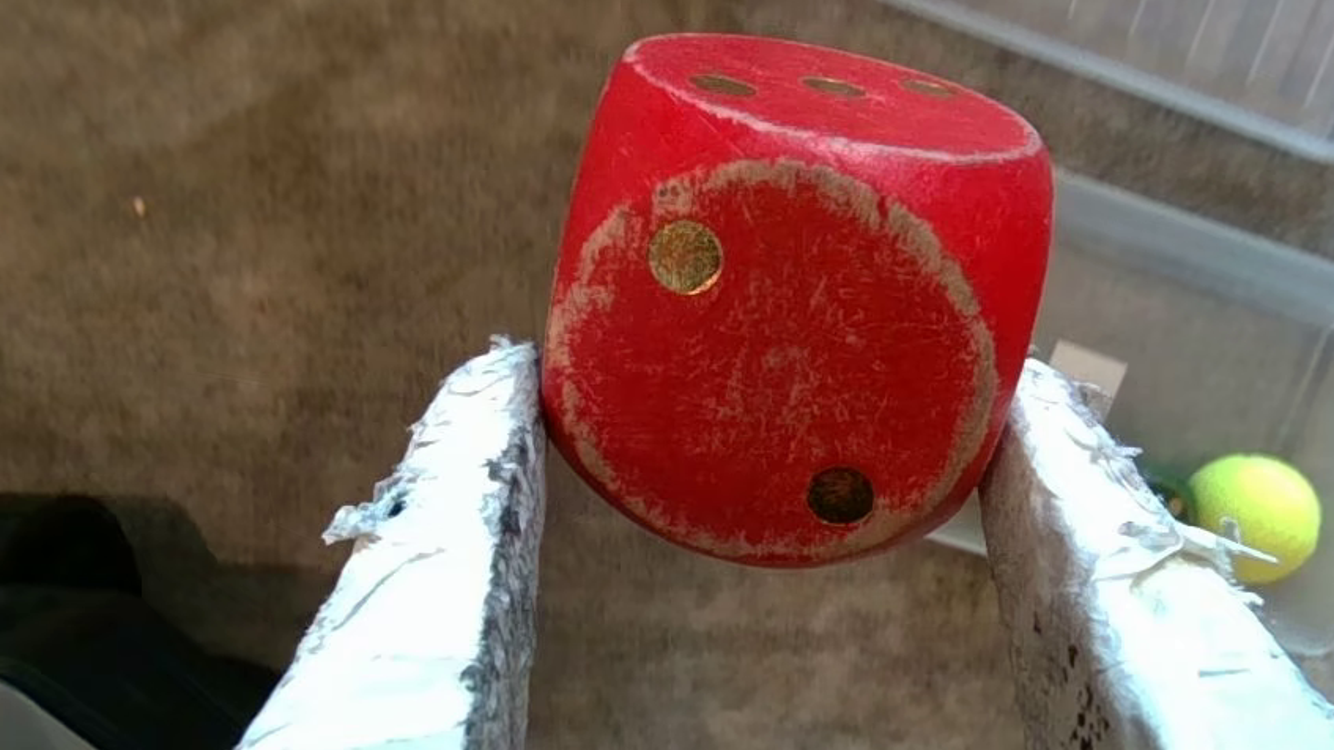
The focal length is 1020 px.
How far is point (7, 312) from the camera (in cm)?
54.6
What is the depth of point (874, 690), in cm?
57.4
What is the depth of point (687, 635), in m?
0.570
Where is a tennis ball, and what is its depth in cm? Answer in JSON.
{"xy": [1248, 487], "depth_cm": 49.9}
